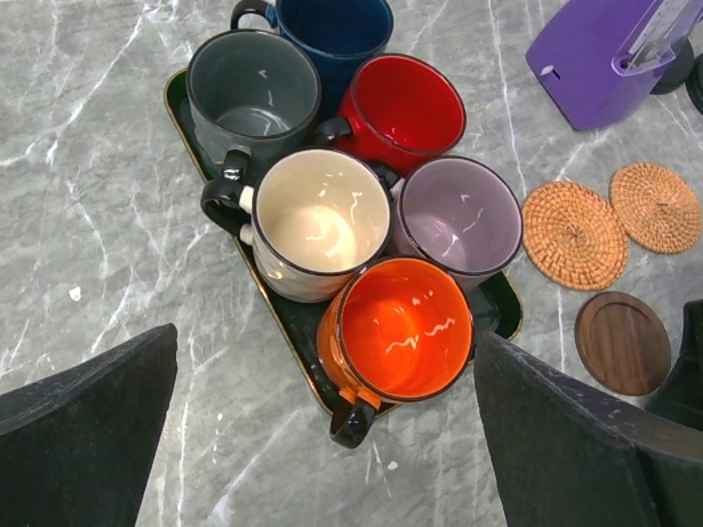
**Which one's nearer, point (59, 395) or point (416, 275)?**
point (59, 395)

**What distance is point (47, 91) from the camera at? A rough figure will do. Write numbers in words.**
forty-two centimetres

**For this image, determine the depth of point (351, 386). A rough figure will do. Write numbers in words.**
thirty-three centimetres

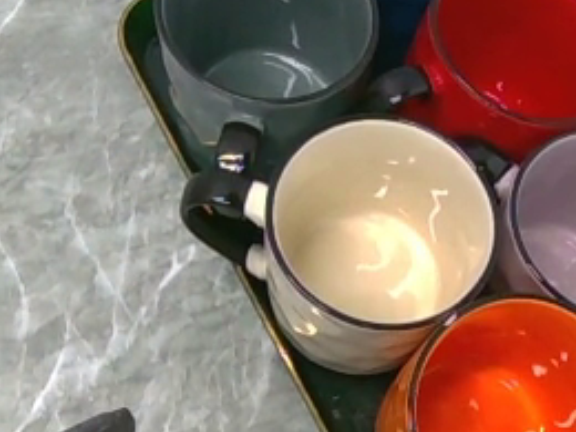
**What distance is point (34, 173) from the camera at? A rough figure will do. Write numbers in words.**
forty-three centimetres

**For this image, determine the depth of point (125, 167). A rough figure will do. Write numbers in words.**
forty-four centimetres

